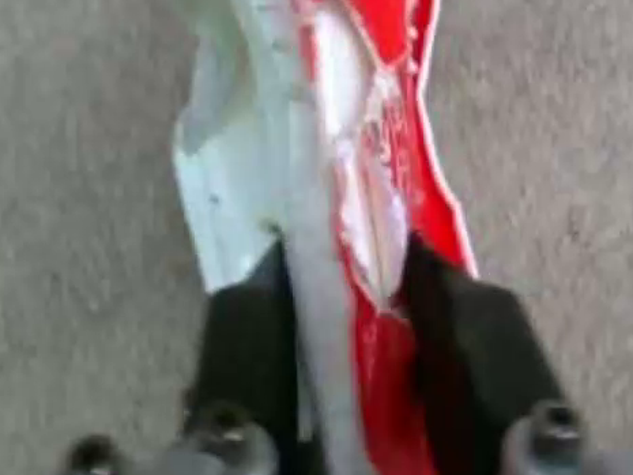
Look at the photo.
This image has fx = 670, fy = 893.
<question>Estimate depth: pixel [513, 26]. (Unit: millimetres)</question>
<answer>Measured from the camera, pixel [513, 26] is 184 millimetres away.</answer>
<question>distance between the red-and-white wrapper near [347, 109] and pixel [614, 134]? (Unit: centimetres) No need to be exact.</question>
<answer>From the red-and-white wrapper near [347, 109] to pixel [614, 134] it is 10 centimetres.</answer>
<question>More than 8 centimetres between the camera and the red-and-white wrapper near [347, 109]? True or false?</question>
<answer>true</answer>
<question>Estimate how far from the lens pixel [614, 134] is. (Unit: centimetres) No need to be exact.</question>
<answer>From the viewpoint of this photo, pixel [614, 134] is 18 centimetres away.</answer>
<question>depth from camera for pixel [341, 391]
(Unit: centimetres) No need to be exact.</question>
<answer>The distance from the camera to pixel [341, 391] is 11 centimetres.</answer>
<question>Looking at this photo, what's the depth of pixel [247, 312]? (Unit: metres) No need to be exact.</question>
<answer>The distance from the camera to pixel [247, 312] is 0.10 metres.</answer>
